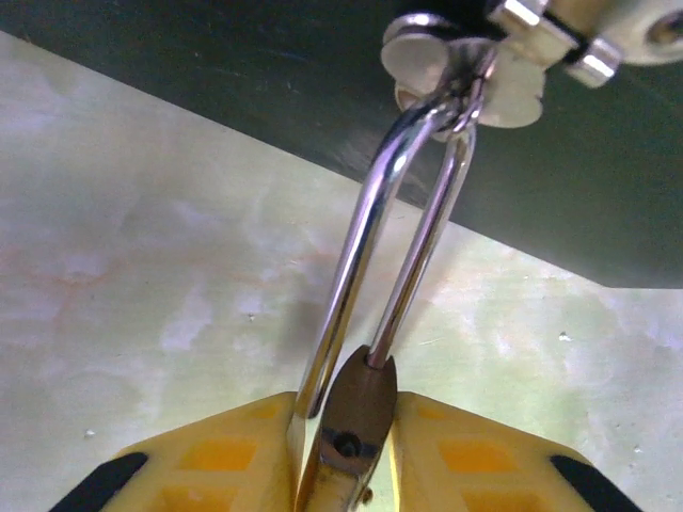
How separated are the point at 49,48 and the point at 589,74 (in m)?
0.097

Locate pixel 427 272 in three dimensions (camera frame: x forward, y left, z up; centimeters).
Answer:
(11.8, -2.4, -0.5)

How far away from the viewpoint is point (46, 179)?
0.276 feet

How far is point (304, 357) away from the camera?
0.103 meters

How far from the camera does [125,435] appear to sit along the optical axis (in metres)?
0.087

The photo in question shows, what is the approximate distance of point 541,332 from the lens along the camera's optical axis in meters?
0.134

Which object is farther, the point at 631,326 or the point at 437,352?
the point at 631,326

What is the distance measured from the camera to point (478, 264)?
0.125 meters

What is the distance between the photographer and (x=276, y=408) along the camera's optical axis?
3.16 inches

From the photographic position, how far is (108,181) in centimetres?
8.8

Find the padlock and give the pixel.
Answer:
(358, 410)

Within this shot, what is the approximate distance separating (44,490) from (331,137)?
91mm

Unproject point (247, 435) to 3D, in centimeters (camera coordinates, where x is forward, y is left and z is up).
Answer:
(7.0, 1.6, -3.0)

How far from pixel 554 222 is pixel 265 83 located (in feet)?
0.239

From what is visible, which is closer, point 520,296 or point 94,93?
point 94,93

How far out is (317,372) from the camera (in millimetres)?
83

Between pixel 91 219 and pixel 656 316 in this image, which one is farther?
pixel 656 316
